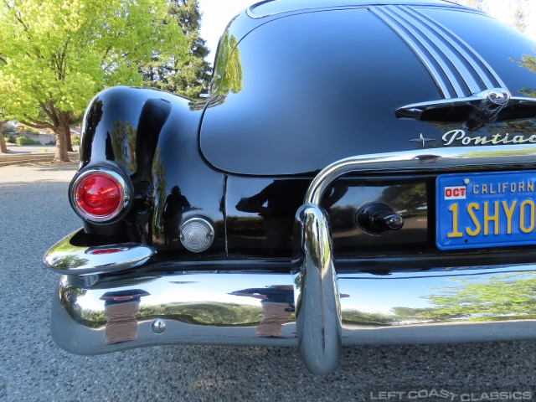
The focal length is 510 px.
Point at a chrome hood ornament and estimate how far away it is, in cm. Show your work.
Pixel: (472, 108)
Edge pixels: (395, 111), (534, 105)
Size in the image = sqrt((534 - 395)^2 + (111 - 105)^2) = 139 px
Physical size: about 28.5 cm
Distance from the camera = focal length * physical size / size in the image = 510 * 28.5 / 139 = 104.6 cm
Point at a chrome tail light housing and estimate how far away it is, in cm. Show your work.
Pixel: (100, 194)
Edge pixels: (69, 196), (131, 192)
Size in the image = sqrt((131 - 69)^2 + (196 - 192)^2) = 62 px
Physical size: about 13.0 cm
Distance from the camera = focal length * physical size / size in the image = 510 * 13.0 / 62 = 106.9 cm
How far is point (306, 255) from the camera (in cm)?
93.7
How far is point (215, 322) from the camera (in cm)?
99.5
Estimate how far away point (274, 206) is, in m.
1.07
